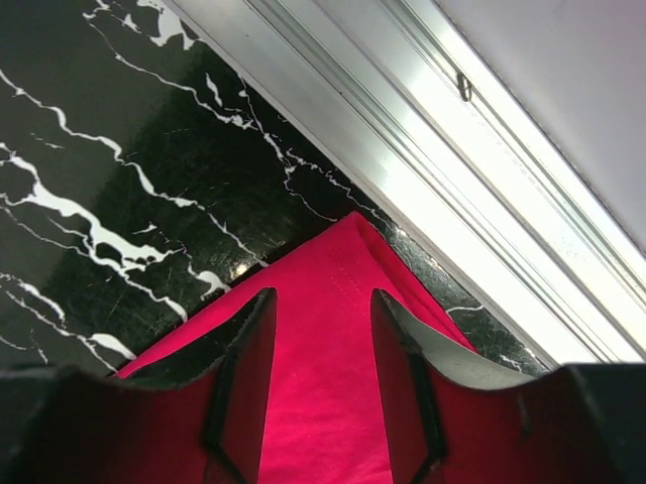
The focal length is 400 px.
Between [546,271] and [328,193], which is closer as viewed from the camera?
[328,193]

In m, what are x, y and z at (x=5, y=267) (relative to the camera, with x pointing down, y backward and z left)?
(0.010, -0.189, 0.155)

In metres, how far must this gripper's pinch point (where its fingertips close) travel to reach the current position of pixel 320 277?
0.030

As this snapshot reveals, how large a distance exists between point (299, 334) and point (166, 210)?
8.5 centimetres

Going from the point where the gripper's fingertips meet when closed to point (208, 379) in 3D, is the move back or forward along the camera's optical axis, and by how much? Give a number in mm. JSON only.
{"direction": "back", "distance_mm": 80}

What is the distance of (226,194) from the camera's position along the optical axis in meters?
0.170

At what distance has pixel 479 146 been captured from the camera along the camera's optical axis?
0.665ft

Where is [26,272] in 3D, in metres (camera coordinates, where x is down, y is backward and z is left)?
(0.013, -0.189, 0.145)

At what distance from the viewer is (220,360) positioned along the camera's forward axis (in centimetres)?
8.2

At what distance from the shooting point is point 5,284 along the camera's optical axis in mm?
193

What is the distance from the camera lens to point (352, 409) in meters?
0.214

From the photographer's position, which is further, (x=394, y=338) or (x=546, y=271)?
(x=546, y=271)

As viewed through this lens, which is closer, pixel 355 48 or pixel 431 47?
pixel 355 48

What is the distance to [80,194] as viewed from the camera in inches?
6.77

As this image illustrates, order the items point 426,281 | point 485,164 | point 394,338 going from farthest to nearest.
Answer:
point 485,164, point 426,281, point 394,338

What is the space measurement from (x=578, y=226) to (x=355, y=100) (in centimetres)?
15.0

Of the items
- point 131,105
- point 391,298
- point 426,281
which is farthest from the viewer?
point 426,281

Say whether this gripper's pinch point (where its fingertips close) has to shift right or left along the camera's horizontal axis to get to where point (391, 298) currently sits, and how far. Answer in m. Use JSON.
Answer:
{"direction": "right", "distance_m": 0.023}

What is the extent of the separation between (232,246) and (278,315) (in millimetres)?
39

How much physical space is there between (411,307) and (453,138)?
8.8 cm

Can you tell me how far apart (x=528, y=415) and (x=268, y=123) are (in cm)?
14.1

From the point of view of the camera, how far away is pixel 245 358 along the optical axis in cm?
9.4

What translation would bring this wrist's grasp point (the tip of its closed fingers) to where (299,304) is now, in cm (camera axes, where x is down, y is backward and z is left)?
(0.8, -3.6, 1.1)

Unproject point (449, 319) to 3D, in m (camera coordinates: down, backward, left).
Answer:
(0.035, -0.190, -0.059)

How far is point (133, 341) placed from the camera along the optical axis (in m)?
0.204

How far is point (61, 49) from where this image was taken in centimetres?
14.9

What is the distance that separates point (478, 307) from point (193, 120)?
6.00 inches
